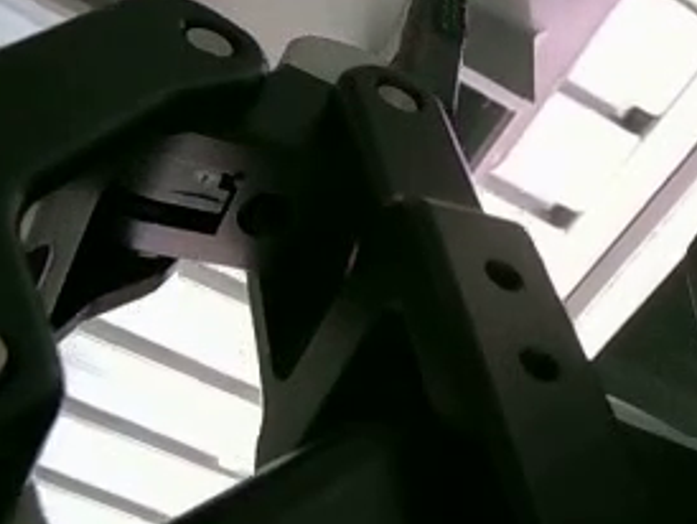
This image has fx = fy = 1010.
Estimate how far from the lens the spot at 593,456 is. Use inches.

Approximately 3.0 inches

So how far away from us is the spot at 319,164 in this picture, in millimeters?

Approximately 112 millimeters

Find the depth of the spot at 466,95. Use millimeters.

Approximately 275 millimeters

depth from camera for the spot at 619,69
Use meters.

Approximately 0.273 meters

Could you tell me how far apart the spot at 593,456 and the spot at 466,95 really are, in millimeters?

Approximately 209 millimeters

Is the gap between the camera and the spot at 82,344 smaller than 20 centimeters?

No

